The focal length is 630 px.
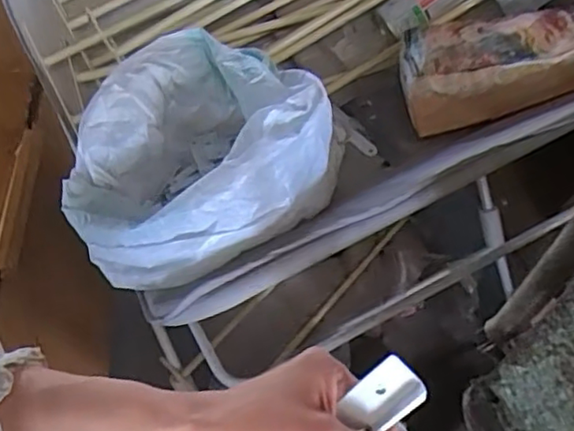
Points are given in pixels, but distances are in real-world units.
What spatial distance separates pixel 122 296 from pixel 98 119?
450mm

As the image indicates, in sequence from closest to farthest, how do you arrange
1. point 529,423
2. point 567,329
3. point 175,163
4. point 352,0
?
1. point 567,329
2. point 529,423
3. point 175,163
4. point 352,0

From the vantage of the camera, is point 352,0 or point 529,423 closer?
point 529,423

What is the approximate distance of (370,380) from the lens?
1.131 feet

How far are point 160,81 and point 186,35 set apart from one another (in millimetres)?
63

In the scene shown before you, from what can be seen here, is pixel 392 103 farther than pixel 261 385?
Yes

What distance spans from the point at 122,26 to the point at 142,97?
27.0cm

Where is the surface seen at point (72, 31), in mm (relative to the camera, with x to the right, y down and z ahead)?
(-324, -277, 889)

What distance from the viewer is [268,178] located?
58.8 centimetres

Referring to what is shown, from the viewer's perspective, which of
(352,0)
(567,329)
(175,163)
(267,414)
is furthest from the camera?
(352,0)

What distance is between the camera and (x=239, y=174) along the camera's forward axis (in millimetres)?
576

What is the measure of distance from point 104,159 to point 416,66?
1.329 feet

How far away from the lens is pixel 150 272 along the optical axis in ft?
2.040

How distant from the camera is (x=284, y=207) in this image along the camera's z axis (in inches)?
24.39

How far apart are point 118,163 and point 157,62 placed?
121mm

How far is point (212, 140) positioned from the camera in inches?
32.30

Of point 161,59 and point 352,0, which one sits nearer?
point 161,59

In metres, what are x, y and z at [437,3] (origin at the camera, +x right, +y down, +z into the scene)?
(0.207, -0.300, 0.900)

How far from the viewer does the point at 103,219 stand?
2.060 feet

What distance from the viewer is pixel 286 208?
0.626 metres

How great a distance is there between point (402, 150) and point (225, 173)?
355 mm

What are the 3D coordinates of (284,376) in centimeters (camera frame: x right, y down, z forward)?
(-0.4, 8.4, 34.4)

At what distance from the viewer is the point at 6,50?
119.5 cm
